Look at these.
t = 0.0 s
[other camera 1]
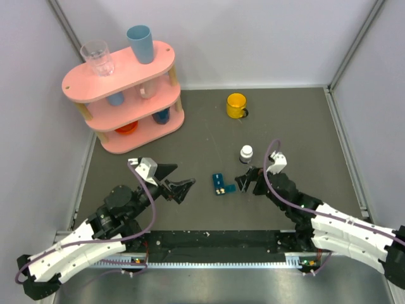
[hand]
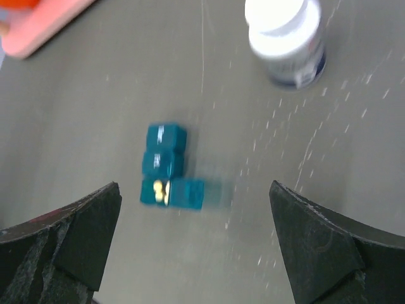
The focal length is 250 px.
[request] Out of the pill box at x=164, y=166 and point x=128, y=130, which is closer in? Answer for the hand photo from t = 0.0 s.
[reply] The closer one is the pill box at x=164, y=166.
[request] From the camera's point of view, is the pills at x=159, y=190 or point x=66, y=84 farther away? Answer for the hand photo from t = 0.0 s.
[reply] Point x=66, y=84 is deeper.
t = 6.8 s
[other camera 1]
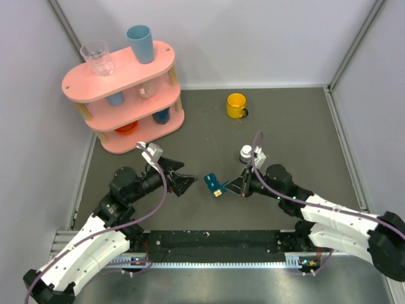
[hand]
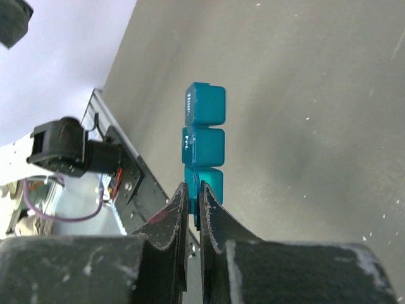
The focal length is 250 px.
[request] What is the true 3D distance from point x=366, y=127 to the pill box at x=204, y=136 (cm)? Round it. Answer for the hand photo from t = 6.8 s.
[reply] Around 14 cm, point to point.
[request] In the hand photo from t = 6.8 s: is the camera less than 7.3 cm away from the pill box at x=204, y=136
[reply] nope
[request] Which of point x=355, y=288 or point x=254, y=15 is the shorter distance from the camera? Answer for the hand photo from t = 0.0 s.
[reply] I'd say point x=355, y=288.
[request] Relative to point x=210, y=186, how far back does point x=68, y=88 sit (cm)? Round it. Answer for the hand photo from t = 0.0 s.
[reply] Point x=68, y=88 is farther by 17 cm.
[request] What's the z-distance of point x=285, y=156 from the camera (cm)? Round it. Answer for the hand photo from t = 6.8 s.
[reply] Roughly 25 cm.
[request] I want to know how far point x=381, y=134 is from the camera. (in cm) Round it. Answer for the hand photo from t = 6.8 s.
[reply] I'd say 19 cm.
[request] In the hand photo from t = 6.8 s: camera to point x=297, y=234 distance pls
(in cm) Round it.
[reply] Roughly 22 cm from the viewpoint.
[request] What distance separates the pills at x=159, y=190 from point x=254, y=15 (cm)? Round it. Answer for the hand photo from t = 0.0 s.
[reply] ~18 cm
